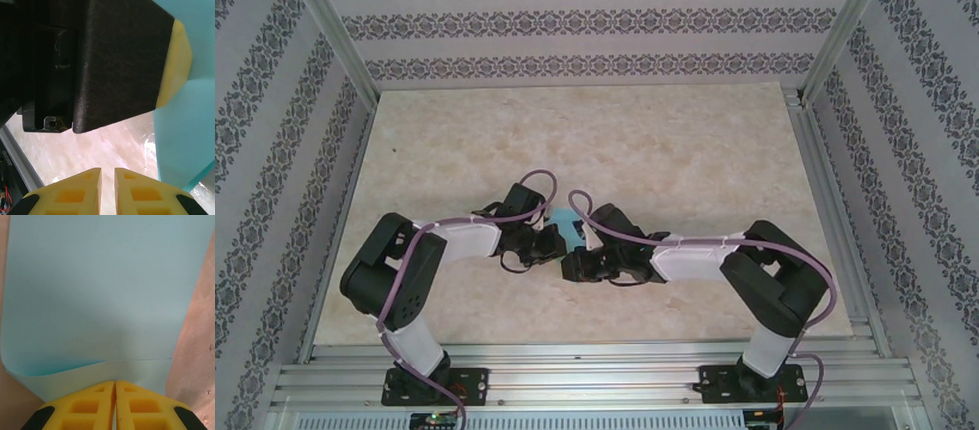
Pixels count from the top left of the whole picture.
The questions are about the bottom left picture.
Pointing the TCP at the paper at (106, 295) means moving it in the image up.
